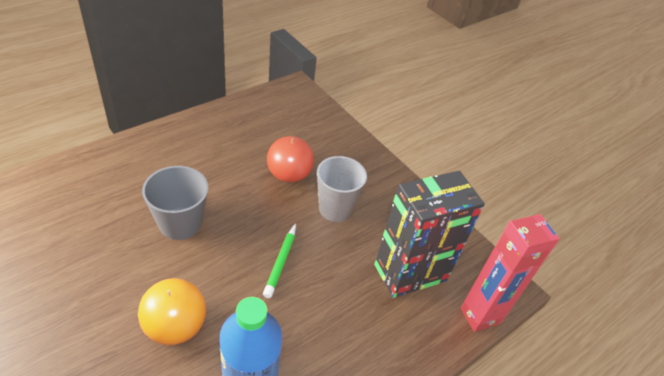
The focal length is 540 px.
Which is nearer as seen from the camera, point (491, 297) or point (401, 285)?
point (491, 297)

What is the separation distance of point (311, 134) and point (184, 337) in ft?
1.497

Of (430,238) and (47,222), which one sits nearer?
(430,238)

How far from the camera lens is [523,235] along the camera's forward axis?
61.2 centimetres

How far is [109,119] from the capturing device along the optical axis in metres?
2.057

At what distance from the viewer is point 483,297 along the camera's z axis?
2.322 ft

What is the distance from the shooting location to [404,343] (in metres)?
0.721

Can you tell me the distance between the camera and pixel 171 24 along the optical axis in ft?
6.039

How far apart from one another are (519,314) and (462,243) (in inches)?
5.82

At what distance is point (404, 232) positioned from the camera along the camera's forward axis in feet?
2.263

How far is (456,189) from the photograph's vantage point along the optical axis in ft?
2.230

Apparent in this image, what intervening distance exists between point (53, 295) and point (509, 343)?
138.3 centimetres

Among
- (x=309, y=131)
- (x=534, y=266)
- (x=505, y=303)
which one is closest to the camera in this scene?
(x=534, y=266)

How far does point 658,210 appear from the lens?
217.0 centimetres

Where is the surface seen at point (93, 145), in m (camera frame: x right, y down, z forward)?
(-0.399, -0.071, 0.902)

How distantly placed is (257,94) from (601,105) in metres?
2.165

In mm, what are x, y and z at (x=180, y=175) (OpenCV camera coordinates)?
(-222, -19, 792)
